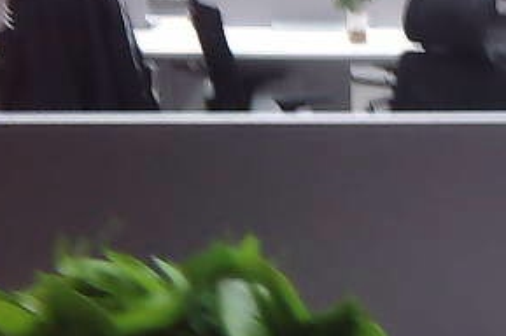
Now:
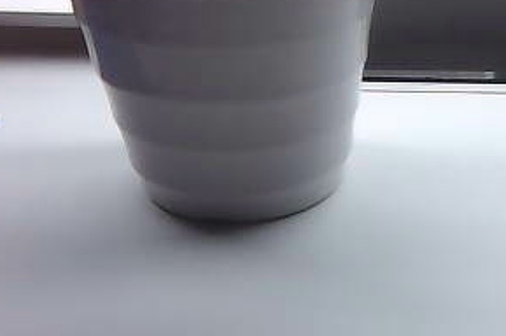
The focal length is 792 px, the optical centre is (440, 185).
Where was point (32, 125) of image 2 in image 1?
out of view
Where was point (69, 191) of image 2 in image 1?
out of view
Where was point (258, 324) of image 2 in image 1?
out of view
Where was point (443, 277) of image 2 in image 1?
out of view
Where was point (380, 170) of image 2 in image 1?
out of view
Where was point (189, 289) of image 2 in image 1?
out of view
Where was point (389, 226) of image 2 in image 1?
out of view
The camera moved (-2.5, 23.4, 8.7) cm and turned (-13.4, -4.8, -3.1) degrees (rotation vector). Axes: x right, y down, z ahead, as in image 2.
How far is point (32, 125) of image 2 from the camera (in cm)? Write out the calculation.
Match in image 1: out of view, so can't triangulate
Depth ≈ 53.3 cm
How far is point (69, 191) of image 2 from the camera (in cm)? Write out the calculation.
Match in image 1: out of view, so can't triangulate
Depth ≈ 46.0 cm
